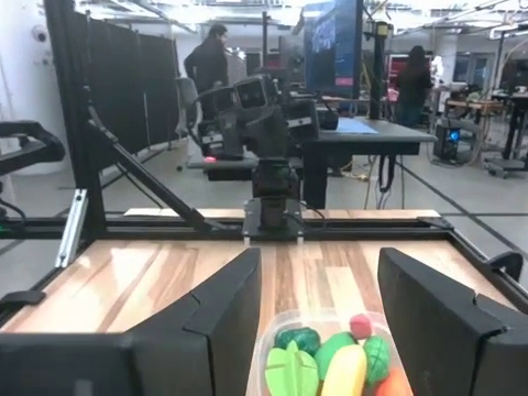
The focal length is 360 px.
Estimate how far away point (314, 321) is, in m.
0.433
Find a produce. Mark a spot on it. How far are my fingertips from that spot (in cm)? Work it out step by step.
Where the fingertips would meet: at (322, 261), depth ≈ 10.9 cm
Produce: at (332, 363), depth ≈ 33.0 cm
Ahead = object depth - fingertip depth = 33.0 - 10.9 = 22.1 cm
Right of the fingertips ≈ 3.1 cm
Down from the fingertips ≈ 13.2 cm
Distance = √(ahead² + right² + down²) = √(22.1² + 3.1² + 13.2²) = 25.9 cm
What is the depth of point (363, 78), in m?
1.535
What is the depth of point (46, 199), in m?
3.204
